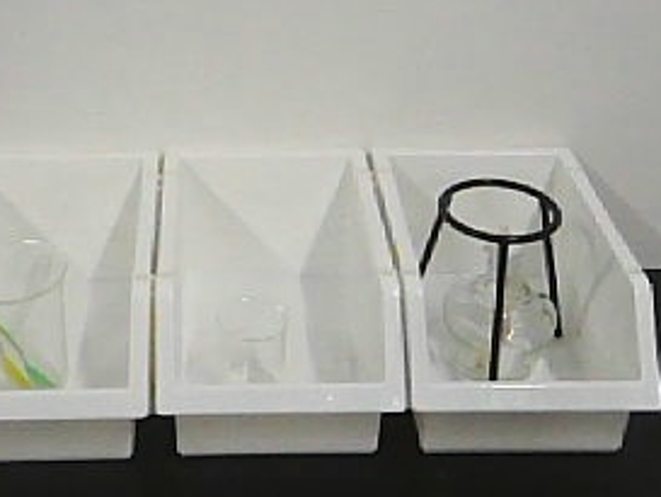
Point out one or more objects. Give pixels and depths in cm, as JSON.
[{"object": "yellow green stirring stick", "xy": [10, 357], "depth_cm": 84.0}, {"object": "black wire tripod stand", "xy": [538, 236], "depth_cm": 92.5}, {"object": "small glass beaker", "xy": [255, 323], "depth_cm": 88.0}, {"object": "clear round glass flask", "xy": [463, 350], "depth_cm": 83.9}]
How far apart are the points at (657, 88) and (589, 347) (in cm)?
21.0
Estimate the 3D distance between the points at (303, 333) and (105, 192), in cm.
18.4
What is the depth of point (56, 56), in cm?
87.8
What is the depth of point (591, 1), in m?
0.87
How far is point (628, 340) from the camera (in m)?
0.76
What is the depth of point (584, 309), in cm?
83.9
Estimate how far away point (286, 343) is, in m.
0.87
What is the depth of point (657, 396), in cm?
73.7
